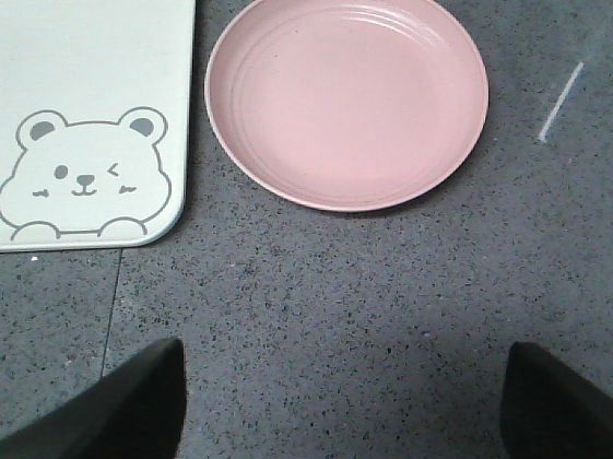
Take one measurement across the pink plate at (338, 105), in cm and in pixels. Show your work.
True size ≈ 19.4 cm
Endpoints: (207, 105), (486, 105)
Size in pixels = 486 - 207 = 279 px
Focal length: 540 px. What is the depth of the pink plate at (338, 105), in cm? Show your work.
Depth = focal length × true size / size in pixels = 540 × 19.4 / 279 = 37.5 cm
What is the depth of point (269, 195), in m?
0.379
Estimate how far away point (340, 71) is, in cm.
41.1
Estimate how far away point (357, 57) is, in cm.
41.5
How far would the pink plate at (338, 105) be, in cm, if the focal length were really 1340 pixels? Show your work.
Depth = focal length × true size / size in pixels = 1340 × 19.4 / 279 = 93.2 cm
